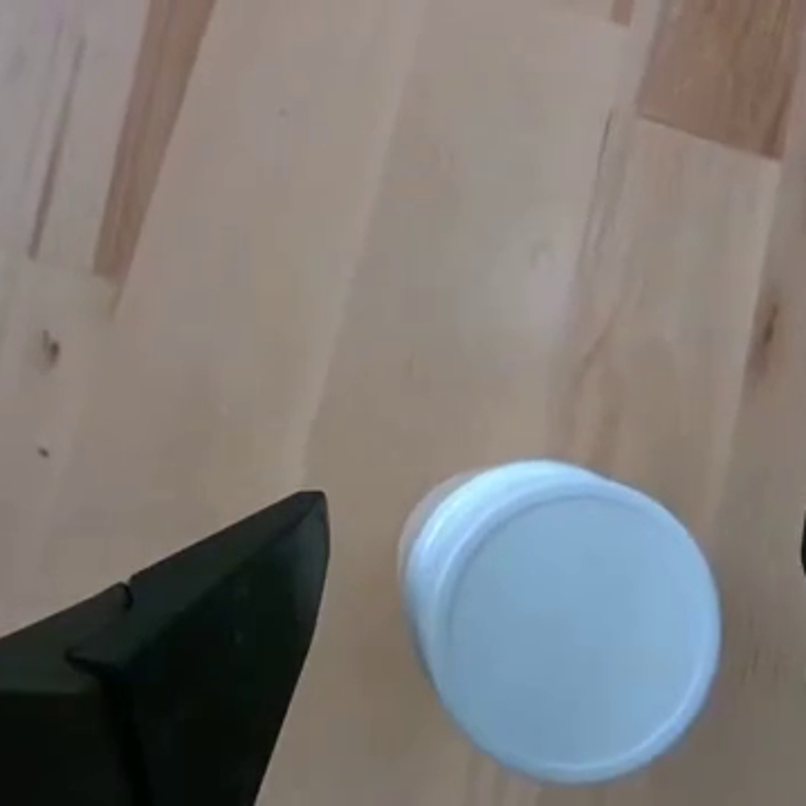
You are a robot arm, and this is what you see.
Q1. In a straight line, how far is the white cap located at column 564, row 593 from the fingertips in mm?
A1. 27 mm

